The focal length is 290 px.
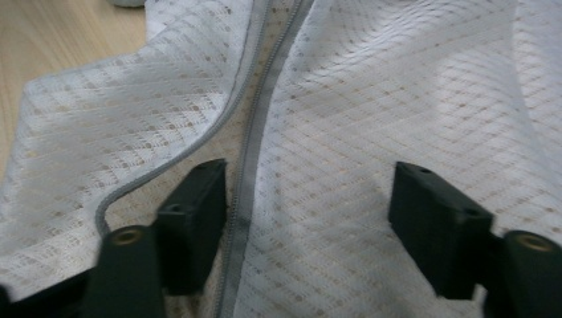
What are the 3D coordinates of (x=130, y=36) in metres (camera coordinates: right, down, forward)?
(-0.073, -0.060, 0.140)

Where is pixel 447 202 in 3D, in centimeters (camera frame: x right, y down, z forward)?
(4.0, 1.0, 6.8)

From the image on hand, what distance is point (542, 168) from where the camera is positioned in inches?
4.40

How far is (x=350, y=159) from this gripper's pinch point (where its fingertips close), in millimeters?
20

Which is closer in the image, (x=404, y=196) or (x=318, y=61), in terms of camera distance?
(x=404, y=196)

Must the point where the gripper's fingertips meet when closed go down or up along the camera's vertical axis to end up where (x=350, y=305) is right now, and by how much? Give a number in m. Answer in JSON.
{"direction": "down", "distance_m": 0.042}

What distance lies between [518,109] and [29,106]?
0.683ft

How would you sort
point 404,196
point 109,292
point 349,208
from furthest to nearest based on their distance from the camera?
point 349,208 > point 404,196 > point 109,292

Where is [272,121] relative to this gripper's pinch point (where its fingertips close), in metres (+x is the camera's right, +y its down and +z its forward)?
(-0.012, -0.022, 0.007)

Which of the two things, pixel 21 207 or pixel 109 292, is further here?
pixel 21 207

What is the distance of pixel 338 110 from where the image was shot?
114 millimetres

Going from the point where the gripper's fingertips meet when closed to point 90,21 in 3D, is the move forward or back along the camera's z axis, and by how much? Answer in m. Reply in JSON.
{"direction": "forward", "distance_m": 0.031}

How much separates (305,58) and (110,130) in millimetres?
86

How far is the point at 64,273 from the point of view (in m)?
0.098

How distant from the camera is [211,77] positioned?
126mm

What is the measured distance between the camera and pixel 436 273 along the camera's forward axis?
6.9 centimetres

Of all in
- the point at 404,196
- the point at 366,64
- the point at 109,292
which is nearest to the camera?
the point at 109,292

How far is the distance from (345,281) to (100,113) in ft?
0.343

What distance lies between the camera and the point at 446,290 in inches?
2.63

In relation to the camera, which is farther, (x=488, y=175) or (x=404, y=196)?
(x=488, y=175)

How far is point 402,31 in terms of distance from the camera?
0.137 m

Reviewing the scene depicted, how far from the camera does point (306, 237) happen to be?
103 mm

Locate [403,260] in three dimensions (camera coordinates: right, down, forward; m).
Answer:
(0.038, 0.032, 0.089)

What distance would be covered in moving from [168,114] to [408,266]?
10.2 centimetres

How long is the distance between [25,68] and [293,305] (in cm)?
15.7

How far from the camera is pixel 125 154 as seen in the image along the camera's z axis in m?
0.098

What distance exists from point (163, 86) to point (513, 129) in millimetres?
146
